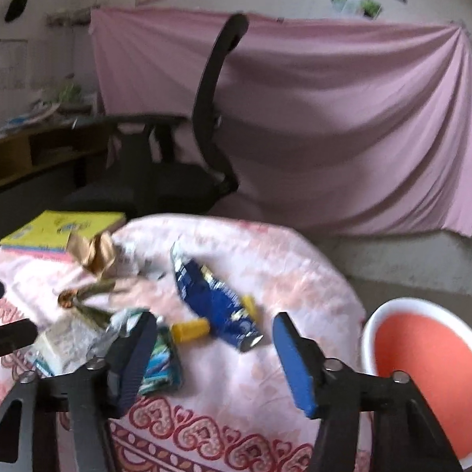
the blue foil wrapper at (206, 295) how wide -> 1.6 in
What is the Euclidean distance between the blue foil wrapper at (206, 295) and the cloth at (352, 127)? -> 36.4 in
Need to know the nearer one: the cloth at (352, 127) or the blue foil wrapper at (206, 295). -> the blue foil wrapper
